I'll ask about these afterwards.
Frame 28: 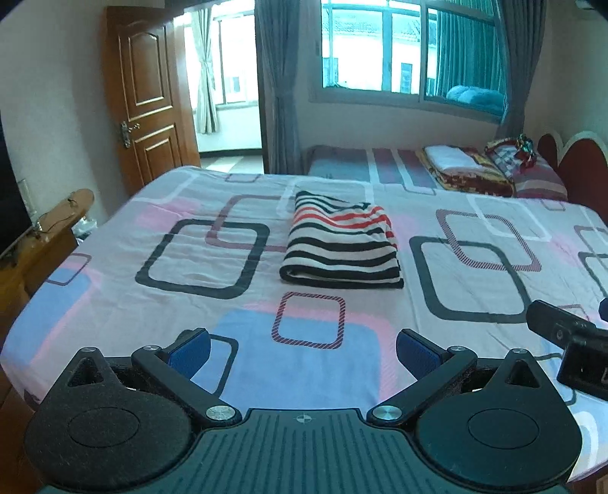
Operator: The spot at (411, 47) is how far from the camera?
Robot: 178 cm
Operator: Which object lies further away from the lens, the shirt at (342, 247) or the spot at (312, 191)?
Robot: the spot at (312, 191)
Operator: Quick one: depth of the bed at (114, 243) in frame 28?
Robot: 59 cm
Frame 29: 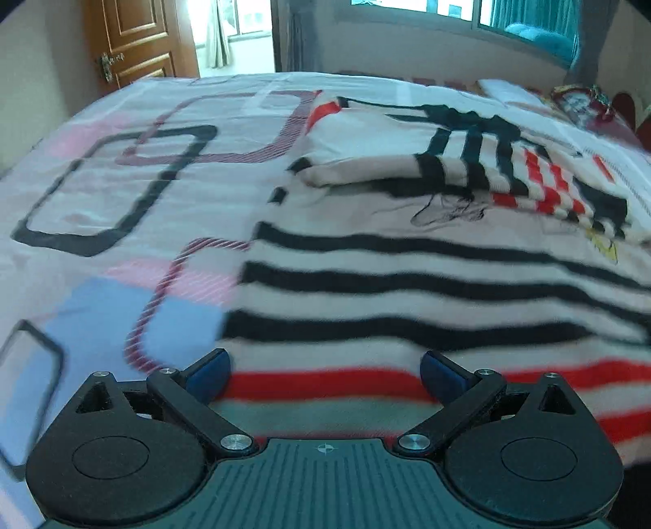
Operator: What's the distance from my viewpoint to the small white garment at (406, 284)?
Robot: 18 cm
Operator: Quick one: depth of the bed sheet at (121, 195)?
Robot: 26 cm
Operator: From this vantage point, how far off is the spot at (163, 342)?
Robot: 16 cm
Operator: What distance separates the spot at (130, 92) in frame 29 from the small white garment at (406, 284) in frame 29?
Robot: 76 cm
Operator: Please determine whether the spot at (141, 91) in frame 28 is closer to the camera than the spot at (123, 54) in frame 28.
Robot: nope
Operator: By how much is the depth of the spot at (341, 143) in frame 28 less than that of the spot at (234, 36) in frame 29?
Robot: 42 cm
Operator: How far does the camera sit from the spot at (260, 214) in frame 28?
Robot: 71 cm
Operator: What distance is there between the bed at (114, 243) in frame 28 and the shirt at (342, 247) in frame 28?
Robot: 55 cm
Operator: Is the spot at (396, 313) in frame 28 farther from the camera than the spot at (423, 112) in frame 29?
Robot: yep
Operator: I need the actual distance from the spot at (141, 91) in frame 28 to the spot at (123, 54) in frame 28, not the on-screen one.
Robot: 35 cm
